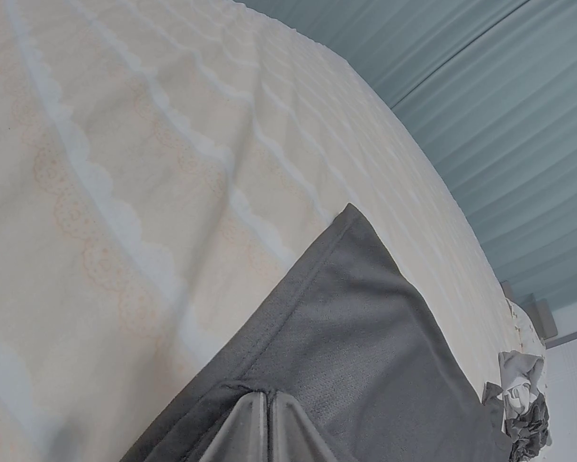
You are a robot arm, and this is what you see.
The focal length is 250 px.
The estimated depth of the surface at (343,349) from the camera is 0.140 m.
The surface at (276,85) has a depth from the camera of 0.312 m.
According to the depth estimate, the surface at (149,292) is 0.095 m from the camera.
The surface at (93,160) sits 0.108 m from the camera.
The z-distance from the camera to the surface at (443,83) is 1.173 m.
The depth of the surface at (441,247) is 0.445 m.
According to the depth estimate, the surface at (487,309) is 0.577 m from the camera.
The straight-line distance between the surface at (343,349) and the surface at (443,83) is 1.606 m.
